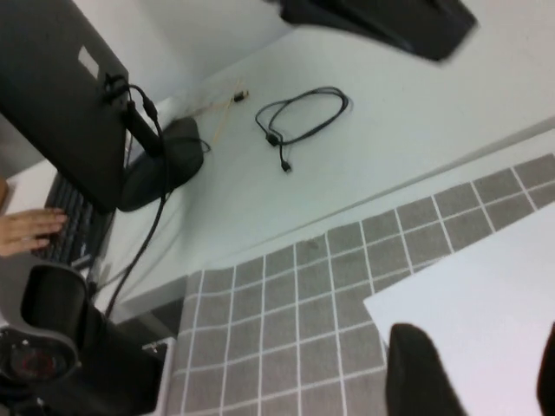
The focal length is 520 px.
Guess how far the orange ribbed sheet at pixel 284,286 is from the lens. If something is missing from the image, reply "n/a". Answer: n/a
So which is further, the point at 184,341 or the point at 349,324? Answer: the point at 184,341
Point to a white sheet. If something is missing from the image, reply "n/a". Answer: 486,295
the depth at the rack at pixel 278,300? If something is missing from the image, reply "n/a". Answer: n/a
